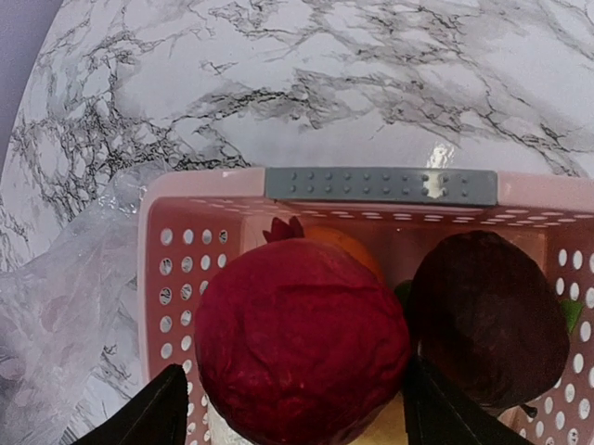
deeper of pixel 191,58 and pixel 426,332: Pixel 191,58
pixel 218,258 observed depth: 0.186 metres
depth at pixel 554,316: 0.092 metres
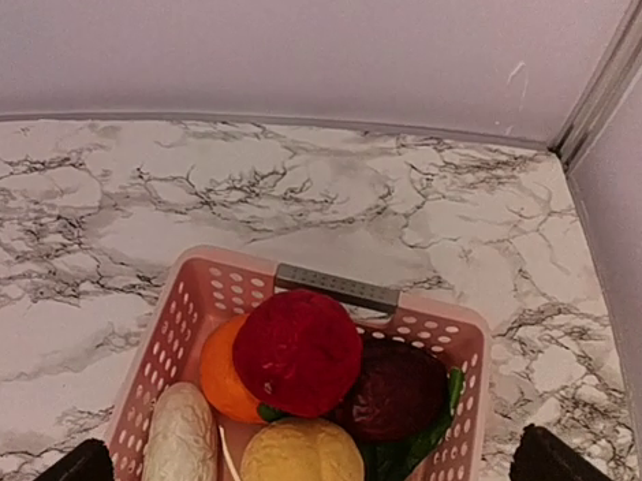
deeper of pixel 280,450 and pixel 500,7: Pixel 500,7
pixel 336,463 observed depth: 0.246 metres
depth at pixel 354,43: 0.434 metres
